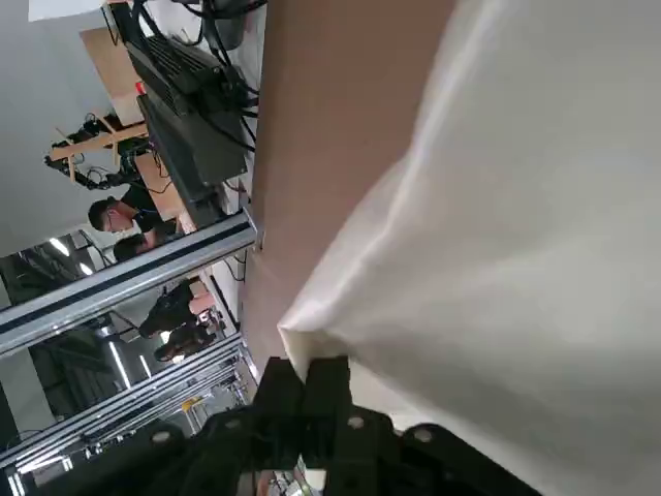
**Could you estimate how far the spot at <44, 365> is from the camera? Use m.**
Around 5.55 m

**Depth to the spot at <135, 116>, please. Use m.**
Around 1.02 m

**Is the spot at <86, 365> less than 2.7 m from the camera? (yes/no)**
No

